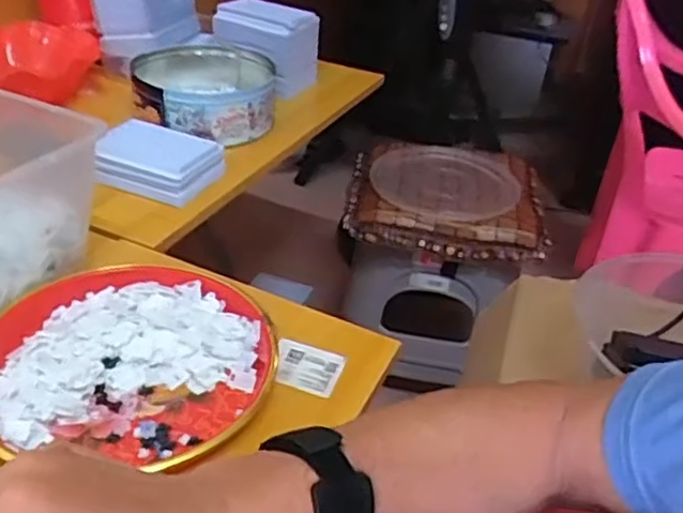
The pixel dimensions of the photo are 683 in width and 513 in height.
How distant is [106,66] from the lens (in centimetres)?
98.6

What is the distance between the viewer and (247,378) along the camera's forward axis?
53.3 cm

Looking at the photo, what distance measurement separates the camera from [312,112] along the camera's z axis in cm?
99.5

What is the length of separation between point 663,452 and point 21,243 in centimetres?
50.0

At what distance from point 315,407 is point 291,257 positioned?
119.5 cm

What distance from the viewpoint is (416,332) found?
1125 mm

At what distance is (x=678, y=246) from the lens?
1.224m

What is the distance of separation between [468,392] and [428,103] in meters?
1.670

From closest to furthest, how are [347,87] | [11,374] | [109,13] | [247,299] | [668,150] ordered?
1. [11,374]
2. [247,299]
3. [109,13]
4. [347,87]
5. [668,150]

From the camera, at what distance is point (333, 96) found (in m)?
1.061

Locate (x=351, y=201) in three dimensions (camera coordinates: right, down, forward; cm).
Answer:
(1.6, -8.7, 109.7)

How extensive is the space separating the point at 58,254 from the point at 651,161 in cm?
124.2

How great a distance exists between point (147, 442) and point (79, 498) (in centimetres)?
20.3

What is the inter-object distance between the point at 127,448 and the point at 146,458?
0.015m

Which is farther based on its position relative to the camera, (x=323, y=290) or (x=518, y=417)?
(x=323, y=290)

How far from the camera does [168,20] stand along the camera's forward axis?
0.955 meters

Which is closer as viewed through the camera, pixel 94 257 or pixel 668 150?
pixel 94 257

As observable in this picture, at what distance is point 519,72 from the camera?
6.606 feet

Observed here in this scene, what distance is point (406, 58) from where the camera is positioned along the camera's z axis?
1918 millimetres

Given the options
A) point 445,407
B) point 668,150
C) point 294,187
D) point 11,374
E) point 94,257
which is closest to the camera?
point 445,407

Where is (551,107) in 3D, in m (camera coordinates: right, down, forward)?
(0.614, -0.435, 2.040)

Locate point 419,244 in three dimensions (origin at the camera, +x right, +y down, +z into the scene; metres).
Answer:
(0.115, -0.018, 1.035)
